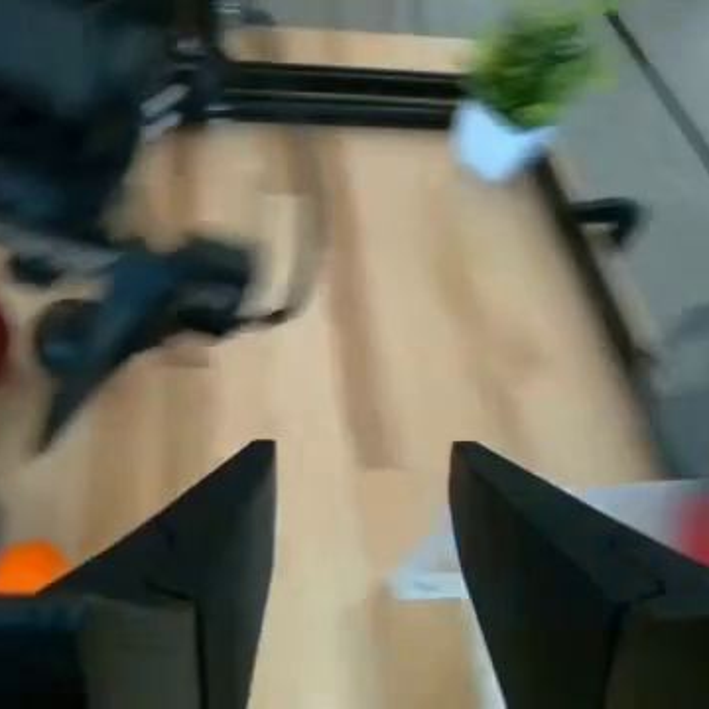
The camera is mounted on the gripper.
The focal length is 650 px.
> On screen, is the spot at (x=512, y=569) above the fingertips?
No.
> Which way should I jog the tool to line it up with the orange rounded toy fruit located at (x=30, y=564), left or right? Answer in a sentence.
That's left.
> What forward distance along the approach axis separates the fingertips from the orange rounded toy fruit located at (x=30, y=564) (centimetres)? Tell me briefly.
18.4 centimetres forward.
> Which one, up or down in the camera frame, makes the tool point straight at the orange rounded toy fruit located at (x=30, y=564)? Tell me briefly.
In the picture, down.
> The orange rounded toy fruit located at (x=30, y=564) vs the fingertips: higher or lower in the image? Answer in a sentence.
The orange rounded toy fruit located at (x=30, y=564) is lower in the image.
